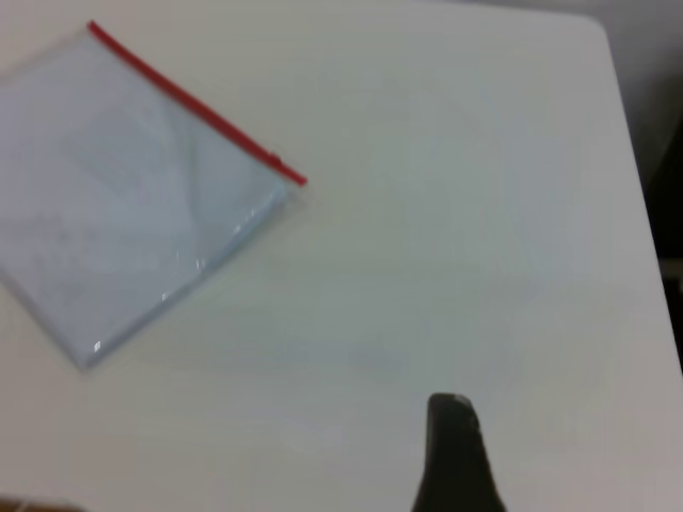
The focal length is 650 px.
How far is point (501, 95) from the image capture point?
2.161 feet

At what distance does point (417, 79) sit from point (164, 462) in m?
0.437

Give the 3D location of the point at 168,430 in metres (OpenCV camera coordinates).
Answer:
(-0.120, 0.121, 0.467)

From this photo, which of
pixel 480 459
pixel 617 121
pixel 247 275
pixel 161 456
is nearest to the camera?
pixel 480 459

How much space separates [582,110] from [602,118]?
2.1 centimetres

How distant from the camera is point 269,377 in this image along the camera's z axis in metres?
0.492

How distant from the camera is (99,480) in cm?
44.7

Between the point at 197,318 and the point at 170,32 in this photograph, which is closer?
the point at 197,318

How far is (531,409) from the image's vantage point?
49.0cm

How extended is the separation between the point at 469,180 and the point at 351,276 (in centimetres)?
15.2

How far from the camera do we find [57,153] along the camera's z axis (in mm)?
590

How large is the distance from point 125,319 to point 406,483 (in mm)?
246

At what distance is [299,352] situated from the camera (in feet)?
1.652

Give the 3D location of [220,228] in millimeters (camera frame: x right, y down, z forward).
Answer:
(-99, -28, 558)

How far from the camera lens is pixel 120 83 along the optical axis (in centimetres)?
63.8

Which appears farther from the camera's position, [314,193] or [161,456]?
[314,193]

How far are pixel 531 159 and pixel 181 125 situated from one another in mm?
332

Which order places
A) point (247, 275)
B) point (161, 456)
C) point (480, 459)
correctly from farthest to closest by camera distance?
1. point (247, 275)
2. point (161, 456)
3. point (480, 459)

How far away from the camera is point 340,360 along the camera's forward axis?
0.502m

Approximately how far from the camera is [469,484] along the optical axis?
9.3cm

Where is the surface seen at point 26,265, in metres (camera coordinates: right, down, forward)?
(-0.251, 0.003, 0.531)

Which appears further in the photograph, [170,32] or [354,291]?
[170,32]

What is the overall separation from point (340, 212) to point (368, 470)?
223 mm
